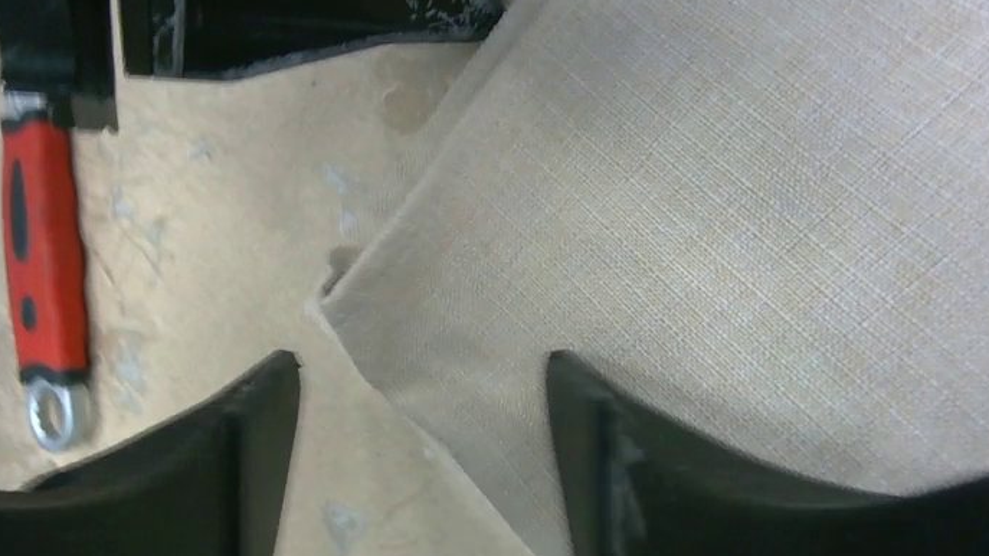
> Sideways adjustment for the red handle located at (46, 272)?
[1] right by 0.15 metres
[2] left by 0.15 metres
2
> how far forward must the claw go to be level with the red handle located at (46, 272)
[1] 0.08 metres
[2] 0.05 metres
1
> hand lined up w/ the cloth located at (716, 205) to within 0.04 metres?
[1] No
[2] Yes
1
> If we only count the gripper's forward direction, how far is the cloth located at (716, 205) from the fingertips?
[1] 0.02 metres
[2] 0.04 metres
1
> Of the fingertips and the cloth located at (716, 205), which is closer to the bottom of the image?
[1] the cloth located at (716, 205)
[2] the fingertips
2
